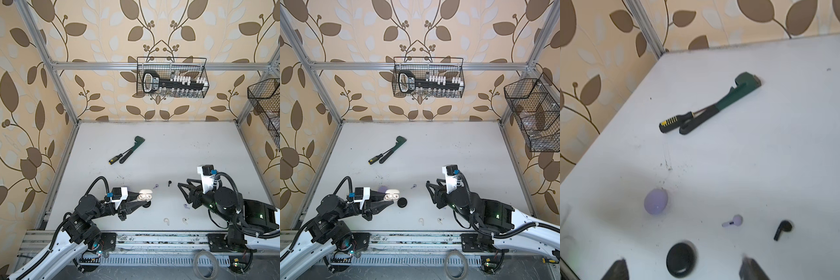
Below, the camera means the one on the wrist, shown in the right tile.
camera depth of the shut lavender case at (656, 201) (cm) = 43.6
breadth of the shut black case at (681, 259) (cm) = 4.7
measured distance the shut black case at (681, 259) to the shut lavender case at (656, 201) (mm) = 121
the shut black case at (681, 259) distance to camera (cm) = 34.8
